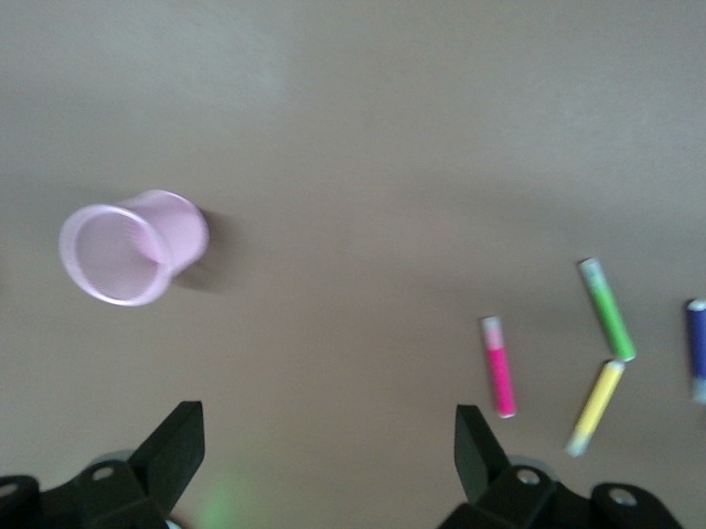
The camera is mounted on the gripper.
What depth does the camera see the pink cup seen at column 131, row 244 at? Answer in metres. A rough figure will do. Around 0.45 metres
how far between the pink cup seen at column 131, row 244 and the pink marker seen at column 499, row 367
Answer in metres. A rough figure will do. Around 0.43 metres
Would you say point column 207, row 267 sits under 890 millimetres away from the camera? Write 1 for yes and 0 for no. 1
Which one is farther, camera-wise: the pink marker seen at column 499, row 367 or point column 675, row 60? The pink marker seen at column 499, row 367
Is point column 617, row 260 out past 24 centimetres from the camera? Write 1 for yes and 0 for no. 1
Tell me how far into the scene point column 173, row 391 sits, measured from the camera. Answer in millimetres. Around 525 millimetres
